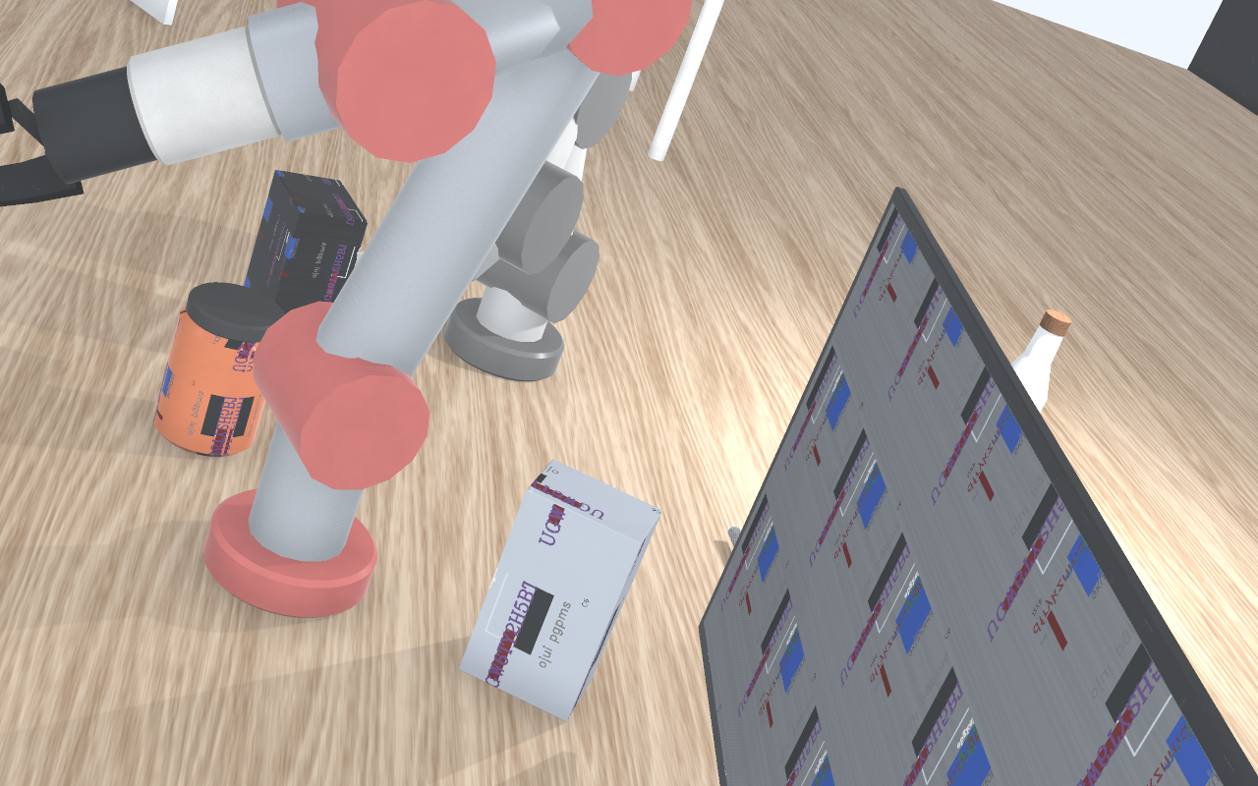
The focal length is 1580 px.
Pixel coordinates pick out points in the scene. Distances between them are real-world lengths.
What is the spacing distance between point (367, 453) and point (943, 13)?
14.753 ft

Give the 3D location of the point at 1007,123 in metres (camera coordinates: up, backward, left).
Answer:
(0.669, -3.925, -0.940)

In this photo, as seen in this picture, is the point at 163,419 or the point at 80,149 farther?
the point at 163,419

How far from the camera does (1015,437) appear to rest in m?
0.772

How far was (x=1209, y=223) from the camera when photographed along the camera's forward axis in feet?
12.136

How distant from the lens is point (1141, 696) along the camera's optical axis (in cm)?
59.9

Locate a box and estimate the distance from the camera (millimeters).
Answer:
[558, 589], 1144 millimeters

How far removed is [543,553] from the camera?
3.732 ft

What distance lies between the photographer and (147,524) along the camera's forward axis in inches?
47.86

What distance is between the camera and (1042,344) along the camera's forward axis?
173.5 cm

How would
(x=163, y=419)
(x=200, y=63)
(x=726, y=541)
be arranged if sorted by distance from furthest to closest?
(x=726, y=541), (x=163, y=419), (x=200, y=63)

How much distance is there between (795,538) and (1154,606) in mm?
444

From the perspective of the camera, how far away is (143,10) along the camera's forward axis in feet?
7.594

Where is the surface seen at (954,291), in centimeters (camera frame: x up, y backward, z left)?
(5.8, -90.9, -18.7)

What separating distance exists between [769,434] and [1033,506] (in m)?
1.036

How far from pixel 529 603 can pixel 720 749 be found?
0.587ft

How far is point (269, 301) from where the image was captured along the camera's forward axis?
133.2 centimetres

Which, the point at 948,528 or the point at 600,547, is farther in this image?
the point at 600,547
